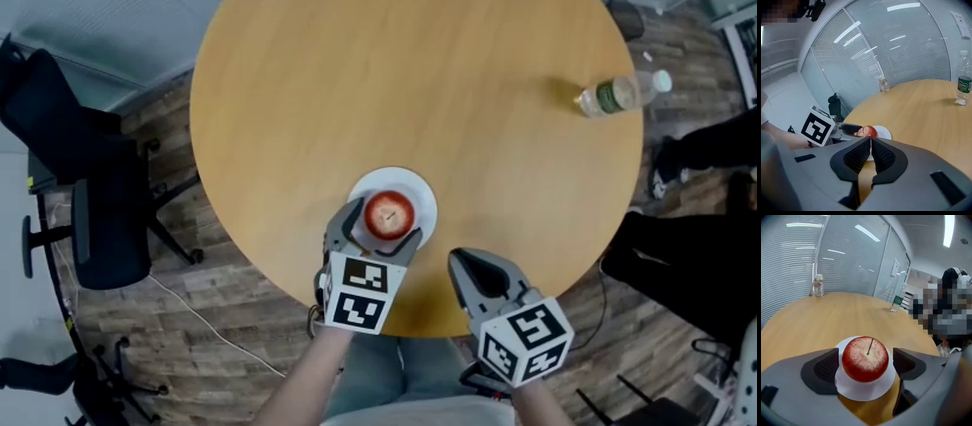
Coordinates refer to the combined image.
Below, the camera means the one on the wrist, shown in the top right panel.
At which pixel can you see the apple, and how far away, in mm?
(869, 131), 193 mm

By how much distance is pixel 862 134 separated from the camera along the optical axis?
0.192 meters

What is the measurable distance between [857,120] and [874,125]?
0.537 feet

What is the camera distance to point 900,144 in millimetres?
68

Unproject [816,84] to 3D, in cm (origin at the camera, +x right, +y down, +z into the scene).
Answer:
(-129.5, -54.9, 135.5)

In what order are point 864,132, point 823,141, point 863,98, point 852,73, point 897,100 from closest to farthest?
1. point 823,141
2. point 864,132
3. point 897,100
4. point 852,73
5. point 863,98

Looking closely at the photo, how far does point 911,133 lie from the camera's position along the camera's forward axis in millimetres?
175

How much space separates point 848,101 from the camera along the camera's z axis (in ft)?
4.213

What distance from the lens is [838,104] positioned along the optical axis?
1.114m

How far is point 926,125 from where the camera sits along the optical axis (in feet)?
0.532

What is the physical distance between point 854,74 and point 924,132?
105.2cm

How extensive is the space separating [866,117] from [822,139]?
1.029ft

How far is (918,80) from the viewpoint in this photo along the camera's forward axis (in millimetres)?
504

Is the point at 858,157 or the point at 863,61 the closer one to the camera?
the point at 858,157

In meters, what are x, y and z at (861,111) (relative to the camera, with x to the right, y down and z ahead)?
(-0.041, 0.048, 0.534)

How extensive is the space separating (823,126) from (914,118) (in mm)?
305

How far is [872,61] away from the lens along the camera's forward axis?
2.472 feet

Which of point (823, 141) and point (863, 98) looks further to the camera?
point (863, 98)
